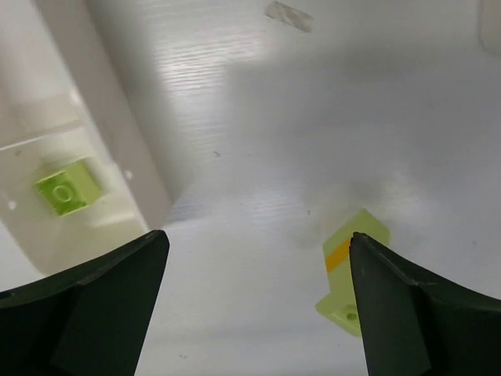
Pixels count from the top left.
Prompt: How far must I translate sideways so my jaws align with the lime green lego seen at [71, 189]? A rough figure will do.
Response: left: 14 cm

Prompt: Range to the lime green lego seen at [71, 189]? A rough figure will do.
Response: 24 cm

